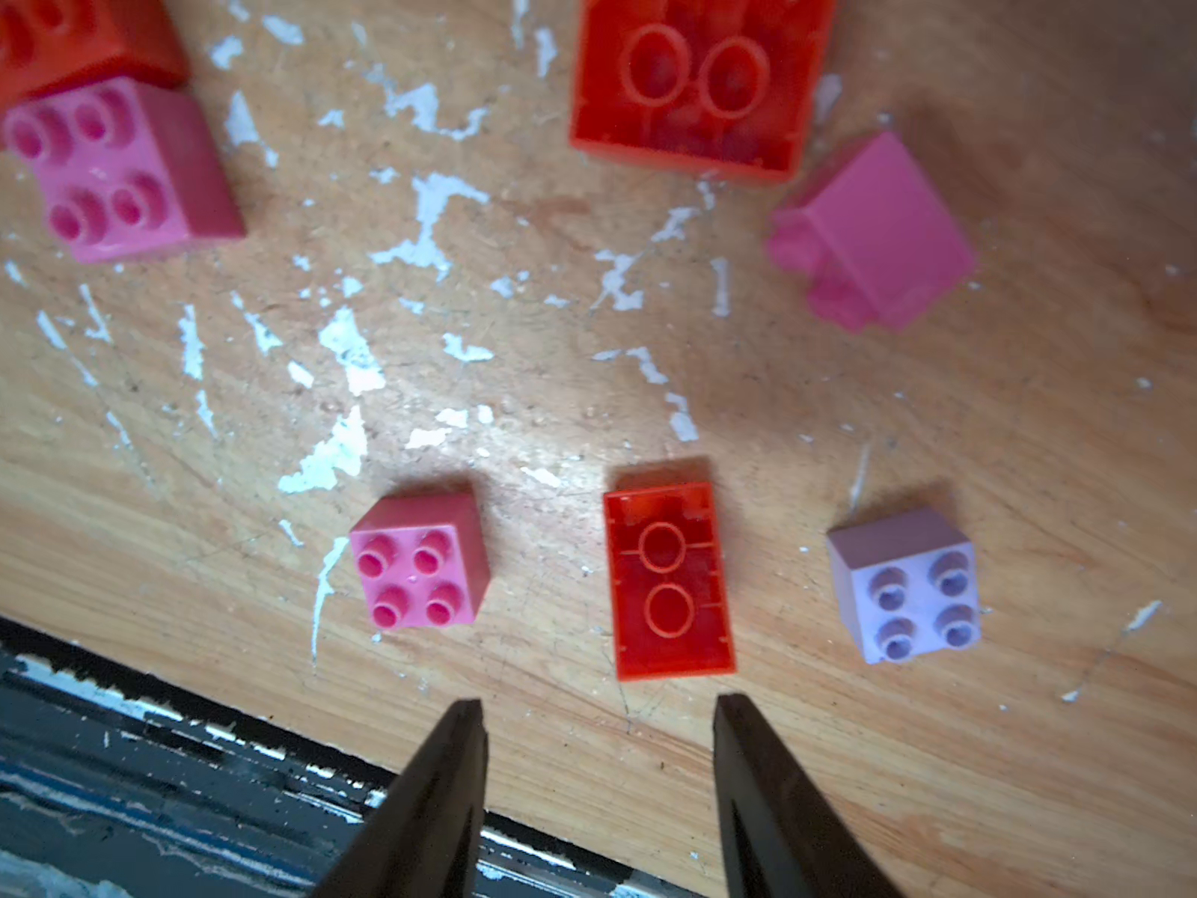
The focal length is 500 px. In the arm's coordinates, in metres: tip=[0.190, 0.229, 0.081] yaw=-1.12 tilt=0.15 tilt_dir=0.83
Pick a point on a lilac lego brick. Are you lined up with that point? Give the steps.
Lilac lego brick: at (907, 587)
Where the gripper would land: (613, 567)
Error right in the picture ≈ 0.081 m
Error up in the picture ≈ -0.003 m
Picture right, in the arm's axes = (cos(yaw), sin(yaw)) = (cos(-1.12), sin(-1.12)) = (0.436, -0.900)
Picture up, in the arm's axes = (-sin(yaw), cos(yaw)) = (0.900, 0.436)
Move = error right × picture right + error up × picture up = 0.081 × (0.436, -0.900) + (-0.003) × (0.900, 0.436) = (0.033, -0.074) m
Goal = tip + move = (0.190, 0.229) + (0.033, -0.074) = (0.223, 0.155) m
Distance to move = √(0.033² + (-0.074)²) = 0.081 m
Lined up (within 0.02 m)? 0.081 ≥ 0.02, so no
